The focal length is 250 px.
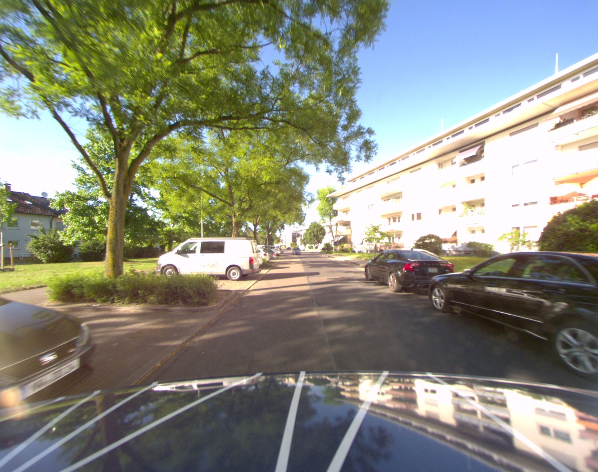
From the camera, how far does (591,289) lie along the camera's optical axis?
269 cm

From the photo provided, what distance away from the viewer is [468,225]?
26195mm

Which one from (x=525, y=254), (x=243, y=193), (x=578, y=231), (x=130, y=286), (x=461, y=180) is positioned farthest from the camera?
(x=461, y=180)

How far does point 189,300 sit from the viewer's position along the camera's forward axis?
6207mm

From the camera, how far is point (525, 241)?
733 inches

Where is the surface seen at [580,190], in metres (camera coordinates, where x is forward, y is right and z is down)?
(17.94, 20.69, -3.28)

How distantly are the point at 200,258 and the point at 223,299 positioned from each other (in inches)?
171

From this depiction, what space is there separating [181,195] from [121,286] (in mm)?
9929

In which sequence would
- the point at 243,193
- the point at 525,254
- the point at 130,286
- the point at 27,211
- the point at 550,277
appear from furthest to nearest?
1. the point at 27,211
2. the point at 525,254
3. the point at 243,193
4. the point at 130,286
5. the point at 550,277

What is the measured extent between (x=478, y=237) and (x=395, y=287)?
79.8 ft

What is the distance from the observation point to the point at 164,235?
3411 centimetres

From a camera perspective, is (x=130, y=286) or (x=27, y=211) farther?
(x=27, y=211)

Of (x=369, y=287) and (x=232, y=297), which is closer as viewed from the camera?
(x=232, y=297)

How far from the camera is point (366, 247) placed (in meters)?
41.9

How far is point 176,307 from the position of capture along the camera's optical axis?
6.34 metres

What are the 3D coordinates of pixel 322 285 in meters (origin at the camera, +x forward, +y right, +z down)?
(9.80, 0.93, 1.99)

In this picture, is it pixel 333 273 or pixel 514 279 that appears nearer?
pixel 514 279

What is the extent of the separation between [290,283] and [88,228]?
2082 cm

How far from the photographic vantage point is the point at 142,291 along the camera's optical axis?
651 centimetres

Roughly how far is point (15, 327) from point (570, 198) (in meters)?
28.5

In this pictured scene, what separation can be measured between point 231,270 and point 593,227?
12729 mm

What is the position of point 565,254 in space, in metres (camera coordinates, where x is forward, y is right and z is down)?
(7.94, 8.80, 0.63)

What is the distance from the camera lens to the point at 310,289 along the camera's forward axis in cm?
900
